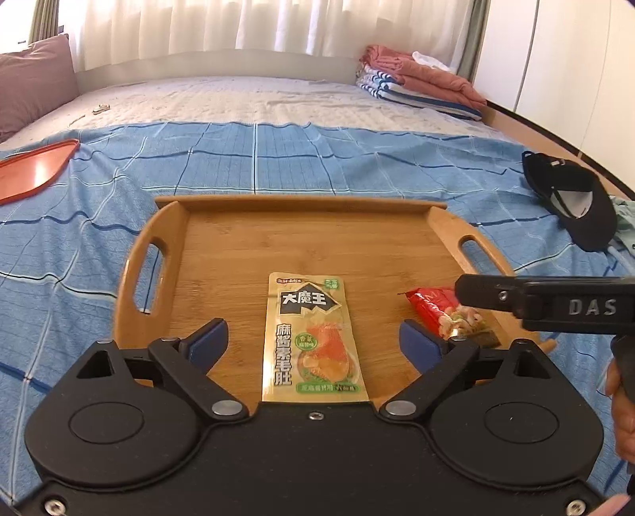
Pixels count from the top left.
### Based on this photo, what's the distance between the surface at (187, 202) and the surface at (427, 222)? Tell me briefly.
The distance is about 29.3 centimeters.

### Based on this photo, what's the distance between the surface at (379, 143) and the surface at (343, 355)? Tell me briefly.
The distance is about 52.6 centimeters.

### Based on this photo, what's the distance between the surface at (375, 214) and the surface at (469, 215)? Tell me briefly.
The distance is about 17.2 centimeters.

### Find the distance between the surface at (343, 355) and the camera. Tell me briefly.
The depth is 19.2 centimeters.

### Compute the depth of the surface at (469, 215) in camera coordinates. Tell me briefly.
41.2 centimeters from the camera.

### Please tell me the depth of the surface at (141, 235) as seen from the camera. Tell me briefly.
I'd estimate 22.3 centimeters.

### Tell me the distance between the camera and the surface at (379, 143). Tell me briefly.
About 60.6 centimeters from the camera.

